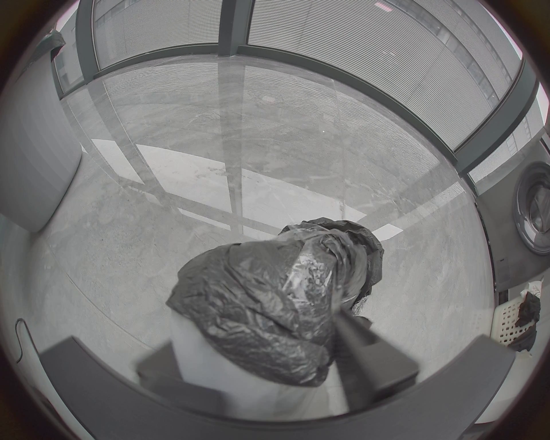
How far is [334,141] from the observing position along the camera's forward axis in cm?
21.8

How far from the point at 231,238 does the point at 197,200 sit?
0.054 m

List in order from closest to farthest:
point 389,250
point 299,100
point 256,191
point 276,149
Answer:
point 256,191, point 276,149, point 389,250, point 299,100

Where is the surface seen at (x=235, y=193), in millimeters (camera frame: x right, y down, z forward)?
(-42, -29, 153)

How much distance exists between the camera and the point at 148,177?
0.130 metres

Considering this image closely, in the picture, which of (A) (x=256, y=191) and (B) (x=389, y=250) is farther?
(B) (x=389, y=250)

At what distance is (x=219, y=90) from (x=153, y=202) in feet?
0.875

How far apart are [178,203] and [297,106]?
0.274 m

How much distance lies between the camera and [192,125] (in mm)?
175

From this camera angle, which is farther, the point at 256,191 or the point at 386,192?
the point at 386,192

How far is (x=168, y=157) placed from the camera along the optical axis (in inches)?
5.70

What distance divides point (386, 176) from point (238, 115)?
27.0 centimetres

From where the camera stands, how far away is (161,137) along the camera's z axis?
15.6cm

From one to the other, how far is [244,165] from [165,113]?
0.619 feet

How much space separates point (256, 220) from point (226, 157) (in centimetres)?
8.2

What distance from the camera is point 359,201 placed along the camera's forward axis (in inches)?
7.87

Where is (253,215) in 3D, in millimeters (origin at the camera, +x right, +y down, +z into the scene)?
(-24, -5, 165)

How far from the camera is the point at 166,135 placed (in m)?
0.159

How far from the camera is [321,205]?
0.192 metres

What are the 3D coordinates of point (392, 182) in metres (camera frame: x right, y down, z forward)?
(0.207, -0.067, 0.215)

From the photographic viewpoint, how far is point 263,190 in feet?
0.514

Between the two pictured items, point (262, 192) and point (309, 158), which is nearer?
point (262, 192)

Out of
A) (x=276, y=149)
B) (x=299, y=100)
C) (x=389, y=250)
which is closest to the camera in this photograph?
(x=276, y=149)
